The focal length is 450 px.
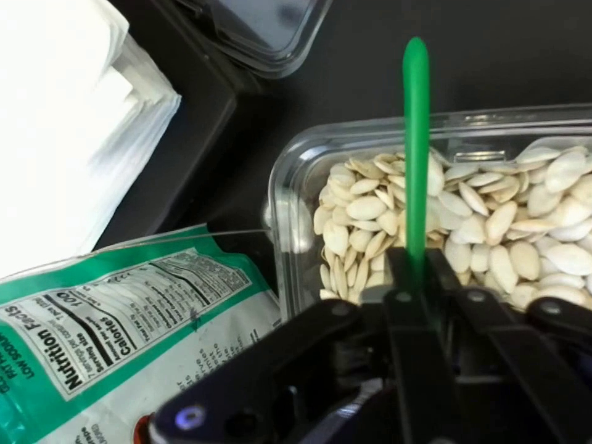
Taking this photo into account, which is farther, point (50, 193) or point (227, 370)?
point (50, 193)

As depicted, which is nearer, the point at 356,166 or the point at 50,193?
the point at 356,166

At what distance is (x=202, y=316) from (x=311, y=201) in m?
0.08

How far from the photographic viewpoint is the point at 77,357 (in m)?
0.18

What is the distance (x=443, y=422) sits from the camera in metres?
0.07

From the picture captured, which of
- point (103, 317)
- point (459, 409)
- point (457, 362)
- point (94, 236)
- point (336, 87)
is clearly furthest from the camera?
point (94, 236)

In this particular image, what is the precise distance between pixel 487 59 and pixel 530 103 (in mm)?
31

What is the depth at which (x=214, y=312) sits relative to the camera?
0.796 ft

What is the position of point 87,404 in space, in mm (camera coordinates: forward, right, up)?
(175, -77, -68)

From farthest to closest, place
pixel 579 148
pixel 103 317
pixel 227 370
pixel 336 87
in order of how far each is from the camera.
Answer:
pixel 336 87 → pixel 103 317 → pixel 579 148 → pixel 227 370

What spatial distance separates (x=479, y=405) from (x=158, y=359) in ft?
0.51

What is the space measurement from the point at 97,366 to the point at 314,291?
101 mm

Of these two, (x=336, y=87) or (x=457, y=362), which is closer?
(x=457, y=362)

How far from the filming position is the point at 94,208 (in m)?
0.28

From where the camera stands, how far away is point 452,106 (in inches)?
9.11

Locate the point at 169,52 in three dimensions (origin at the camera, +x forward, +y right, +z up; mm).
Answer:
(257, -69, 94)

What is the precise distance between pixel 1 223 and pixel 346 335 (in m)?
0.24

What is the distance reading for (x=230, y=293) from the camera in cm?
26.3

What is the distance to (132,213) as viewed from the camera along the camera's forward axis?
0.30m

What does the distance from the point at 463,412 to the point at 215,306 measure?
18.7 centimetres

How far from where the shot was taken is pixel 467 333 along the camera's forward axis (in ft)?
0.37

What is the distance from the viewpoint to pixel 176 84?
25.9 centimetres

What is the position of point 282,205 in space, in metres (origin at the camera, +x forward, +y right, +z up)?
(0.209, -0.006, 0.008)
